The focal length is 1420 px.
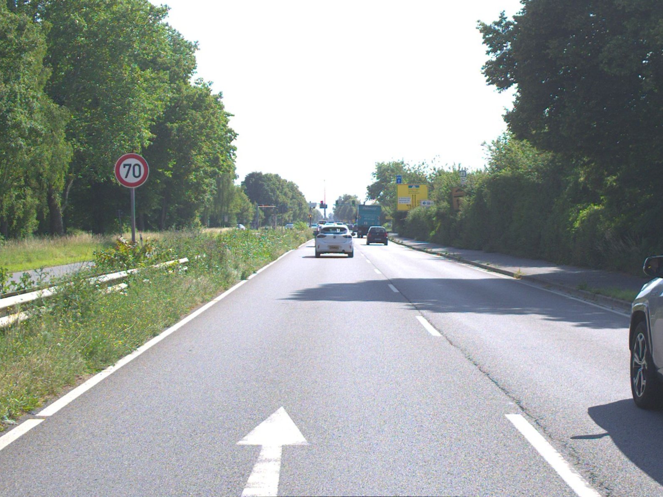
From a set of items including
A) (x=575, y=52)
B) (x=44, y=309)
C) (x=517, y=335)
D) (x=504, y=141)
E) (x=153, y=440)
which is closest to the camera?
(x=153, y=440)

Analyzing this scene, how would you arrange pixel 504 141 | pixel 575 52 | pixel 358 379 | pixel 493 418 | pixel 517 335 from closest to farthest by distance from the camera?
pixel 493 418
pixel 358 379
pixel 517 335
pixel 575 52
pixel 504 141

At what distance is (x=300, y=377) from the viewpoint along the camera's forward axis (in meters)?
14.2

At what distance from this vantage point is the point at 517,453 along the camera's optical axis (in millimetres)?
9573

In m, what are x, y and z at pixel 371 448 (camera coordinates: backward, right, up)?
(-9.69, 0.27, -1.35)

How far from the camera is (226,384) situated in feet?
44.6

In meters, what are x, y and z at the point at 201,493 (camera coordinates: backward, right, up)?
(-8.21, -0.75, -1.41)

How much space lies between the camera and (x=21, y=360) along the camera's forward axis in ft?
39.8

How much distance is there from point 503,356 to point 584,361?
986 mm

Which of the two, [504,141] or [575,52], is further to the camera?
[504,141]

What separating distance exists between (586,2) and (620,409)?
28.8 m

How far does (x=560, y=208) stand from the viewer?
5544cm

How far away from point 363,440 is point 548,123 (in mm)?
31356

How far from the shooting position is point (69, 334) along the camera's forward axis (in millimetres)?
14197

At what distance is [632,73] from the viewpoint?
34932 mm

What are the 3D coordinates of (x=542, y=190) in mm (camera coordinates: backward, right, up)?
(-61241, 9124, 2501)

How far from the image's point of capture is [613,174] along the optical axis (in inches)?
1729

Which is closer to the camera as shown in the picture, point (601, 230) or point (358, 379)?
point (358, 379)

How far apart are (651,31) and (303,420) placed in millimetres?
26006

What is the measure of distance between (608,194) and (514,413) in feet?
133

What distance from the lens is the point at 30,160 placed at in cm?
6690

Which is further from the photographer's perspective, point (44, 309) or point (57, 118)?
point (57, 118)

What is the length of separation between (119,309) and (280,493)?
30.1 ft
